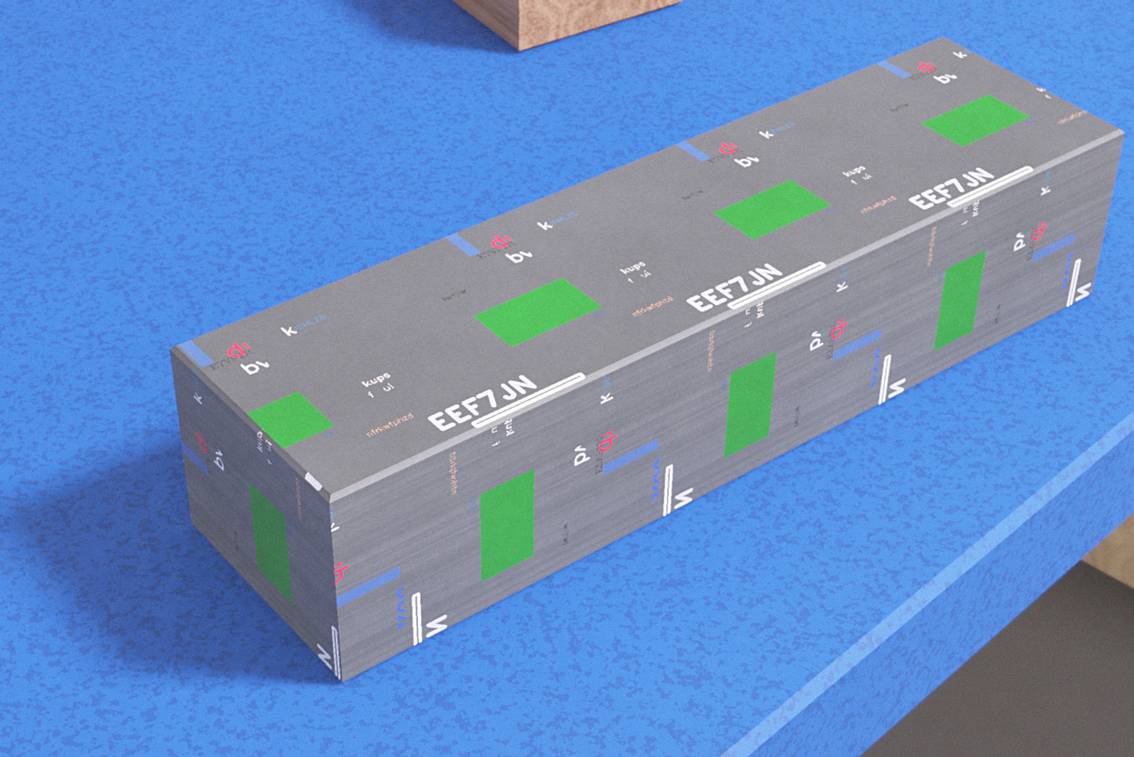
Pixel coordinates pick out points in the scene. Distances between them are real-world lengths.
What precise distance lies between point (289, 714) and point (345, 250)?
0.131m

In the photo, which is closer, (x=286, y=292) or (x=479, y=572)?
(x=479, y=572)

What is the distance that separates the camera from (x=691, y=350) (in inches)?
13.49

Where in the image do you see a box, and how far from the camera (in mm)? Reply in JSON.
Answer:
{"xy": [630, 343], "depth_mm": 337}

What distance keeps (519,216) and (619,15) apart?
0.155 m

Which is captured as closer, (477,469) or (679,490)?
(477,469)

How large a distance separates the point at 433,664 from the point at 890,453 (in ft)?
0.322

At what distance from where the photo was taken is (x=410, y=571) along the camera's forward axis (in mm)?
325

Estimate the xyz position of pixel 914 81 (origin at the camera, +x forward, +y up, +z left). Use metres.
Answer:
(0.408, 0.059, -0.069)

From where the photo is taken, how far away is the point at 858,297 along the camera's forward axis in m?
0.366

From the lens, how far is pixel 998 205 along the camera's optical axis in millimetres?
380

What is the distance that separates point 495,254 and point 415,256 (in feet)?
0.046

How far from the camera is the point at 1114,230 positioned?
17.26 inches

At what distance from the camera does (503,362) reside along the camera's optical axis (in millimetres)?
332

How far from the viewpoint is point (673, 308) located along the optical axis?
0.345 m

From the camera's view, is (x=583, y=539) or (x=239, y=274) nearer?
(x=583, y=539)

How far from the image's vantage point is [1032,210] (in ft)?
1.273

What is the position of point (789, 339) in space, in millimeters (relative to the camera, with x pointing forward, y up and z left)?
(359, 7, -39)
